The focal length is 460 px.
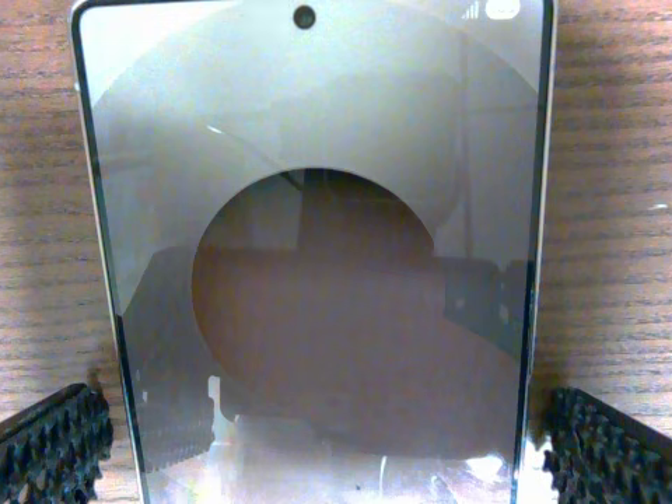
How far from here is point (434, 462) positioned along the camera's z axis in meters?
0.09

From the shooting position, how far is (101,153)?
77 mm

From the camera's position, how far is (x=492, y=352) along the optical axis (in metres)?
0.09

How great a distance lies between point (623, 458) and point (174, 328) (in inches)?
3.17

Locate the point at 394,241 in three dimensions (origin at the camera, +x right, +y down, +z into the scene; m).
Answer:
(0.010, -0.002, 0.080)

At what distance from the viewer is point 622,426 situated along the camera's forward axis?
0.08m

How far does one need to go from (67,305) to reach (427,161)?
76 millimetres

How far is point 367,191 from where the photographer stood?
0.254 ft

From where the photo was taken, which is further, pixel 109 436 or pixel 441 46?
pixel 109 436

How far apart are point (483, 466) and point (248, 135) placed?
0.257 ft

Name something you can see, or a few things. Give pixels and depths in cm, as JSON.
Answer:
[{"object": "phone", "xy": [321, 280], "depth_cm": 8.3}]

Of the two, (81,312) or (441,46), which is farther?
(81,312)

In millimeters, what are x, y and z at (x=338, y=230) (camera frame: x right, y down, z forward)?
(0, -4, 80)

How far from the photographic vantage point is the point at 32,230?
88mm

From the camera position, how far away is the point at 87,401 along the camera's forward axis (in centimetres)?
8.3

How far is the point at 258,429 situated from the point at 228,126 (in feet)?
0.19

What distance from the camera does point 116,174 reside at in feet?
0.26
